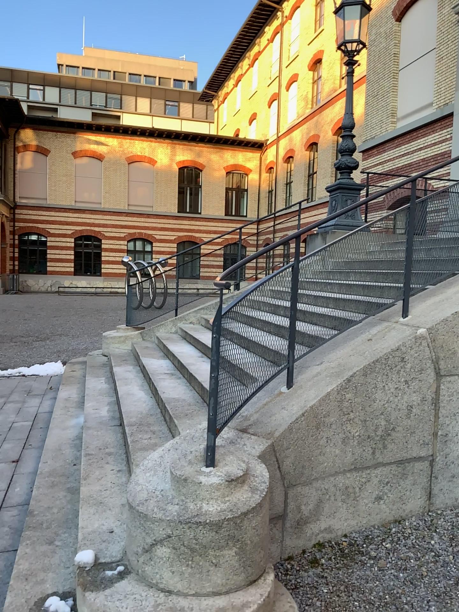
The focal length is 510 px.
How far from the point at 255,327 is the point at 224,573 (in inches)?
53.3

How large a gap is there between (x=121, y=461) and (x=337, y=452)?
1.48 m

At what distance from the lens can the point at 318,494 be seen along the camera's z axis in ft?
10.1

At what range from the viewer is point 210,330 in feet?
8.76

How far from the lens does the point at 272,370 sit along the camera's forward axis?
315 centimetres

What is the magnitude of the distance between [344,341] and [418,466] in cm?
97

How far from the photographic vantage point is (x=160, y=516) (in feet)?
7.29

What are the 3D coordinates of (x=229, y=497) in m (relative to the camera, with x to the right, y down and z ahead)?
(0.00, 0.88, 2.24)

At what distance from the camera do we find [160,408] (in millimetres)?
4137

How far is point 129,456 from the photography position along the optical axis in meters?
3.57

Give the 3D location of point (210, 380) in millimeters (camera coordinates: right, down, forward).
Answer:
(-86, 384, 2408)

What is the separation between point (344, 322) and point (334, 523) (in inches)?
50.7

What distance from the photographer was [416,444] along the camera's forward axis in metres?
3.42

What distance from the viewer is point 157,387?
4656 millimetres

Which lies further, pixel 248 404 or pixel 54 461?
pixel 54 461

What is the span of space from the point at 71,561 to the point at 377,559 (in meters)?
1.70

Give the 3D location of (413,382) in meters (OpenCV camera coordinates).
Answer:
(1.23, 0.55, 3.38)

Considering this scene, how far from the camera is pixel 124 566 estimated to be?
7.66 feet

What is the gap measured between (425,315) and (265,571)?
6.74 ft
